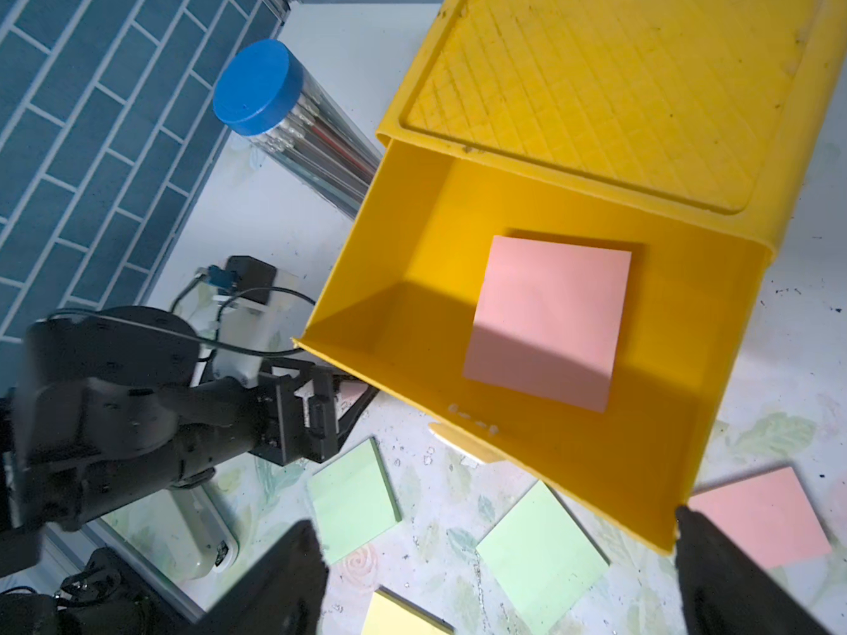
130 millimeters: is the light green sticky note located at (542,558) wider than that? no
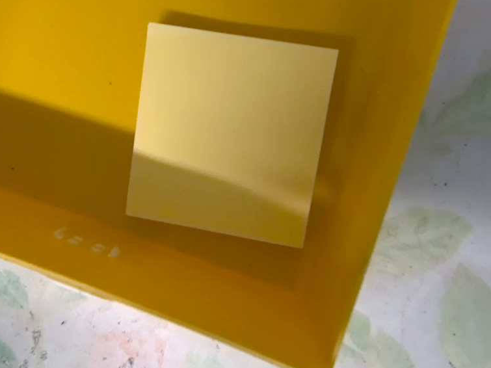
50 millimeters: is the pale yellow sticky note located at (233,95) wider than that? yes
